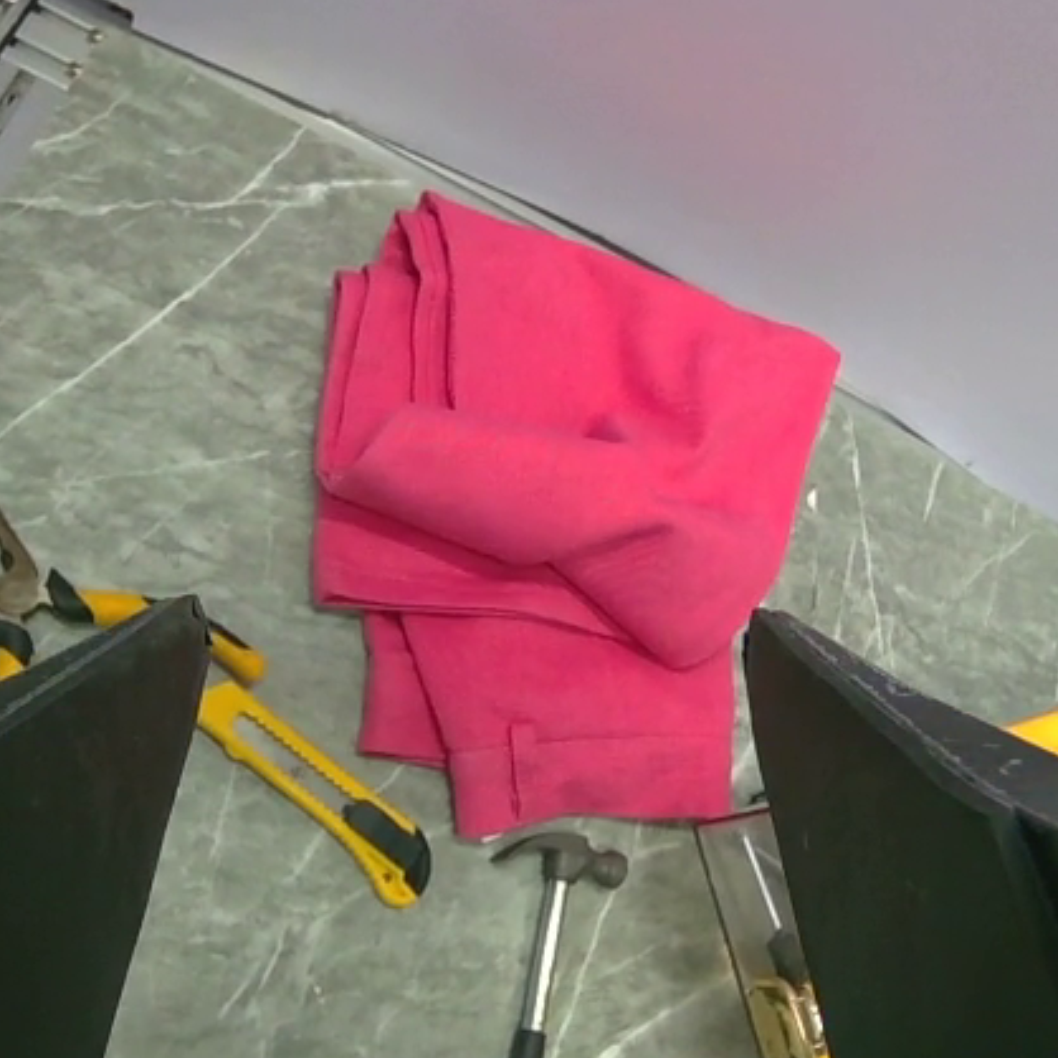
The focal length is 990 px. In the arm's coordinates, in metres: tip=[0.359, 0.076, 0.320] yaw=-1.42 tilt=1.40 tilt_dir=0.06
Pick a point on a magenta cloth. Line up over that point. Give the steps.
Magenta cloth: at (563, 451)
Where the gripper would land: (141, 876)
Offset right in the picture: about 0.139 m
Offset up in the picture: about 0.186 m
Picture right, in the arm's axes = (cos(yaw), sin(yaw)) = (cos(-1.42), sin(-1.42)) = (0.150, -0.989)
Picture up, in the arm's axes = (-sin(yaw), cos(yaw)) = (0.989, 0.150)
Move = offset right * picture right + offset up * picture up = 0.139 * (0.150, -0.989) + 0.186 * (0.989, 0.150) = (0.205, -0.110) m
New position = tip + move = (0.359, 0.076) + (0.205, -0.110) = (0.564, -0.034) m
Distance to move = sqrt(0.205^2 + (-0.110)^2) = 0.233 m
Already lined up (within 0.02 m)? 0.233 >= 0.02, so no
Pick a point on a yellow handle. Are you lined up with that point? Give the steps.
Yellow handle: at (226, 704)
Where the gripper would land: (141, 876)
Offset right in the picture: about 0.021 m
Offset up in the picture: about 0.071 m
Picture right, in the arm's axes = (cos(yaw), sin(yaw)) = (cos(-1.42), sin(-1.42)) = (0.150, -0.989)
Picture up, in the arm's axes = (-sin(yaw), cos(yaw)) = (0.989, 0.150)
Move = offset right * picture right + offset up * picture up = 0.021 * (0.150, -0.989) + 0.071 * (0.989, 0.150) = (0.073, -0.010) m
New position = tip + move = (0.359, 0.076) + (0.073, -0.010) = (0.432, 0.066) m
Distance to move = sqrt(0.073^2 + (-0.010)^2) = 0.074 m
Lined up (within 0.02 m)? 0.074 >= 0.02, so no
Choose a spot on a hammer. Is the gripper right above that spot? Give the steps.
Hammer: at (570, 856)
Where the gripper would land: (141, 876)
Offset right in the picture: about 0.188 m
Offset up in the picture: about 0.023 m
Picture right, in the arm's axes = (cos(yaw), sin(yaw)) = (cos(-1.42), sin(-1.42)) = (0.150, -0.989)
Picture up, in the arm's axes = (-sin(yaw), cos(yaw)) = (0.989, 0.150)
Move = offset right * picture right + offset up * picture up = 0.188 * (0.150, -0.989) + 0.023 * (0.989, 0.150) = (0.051, -0.182) m
New position = tip + move = (0.359, 0.076) + (0.051, -0.182) = (0.410, -0.106) m
Distance to move = sqrt(0.051^2 + (-0.182)^2) = 0.189 m
Lined up (within 0.02 m)? 0.189 >= 0.02, so no
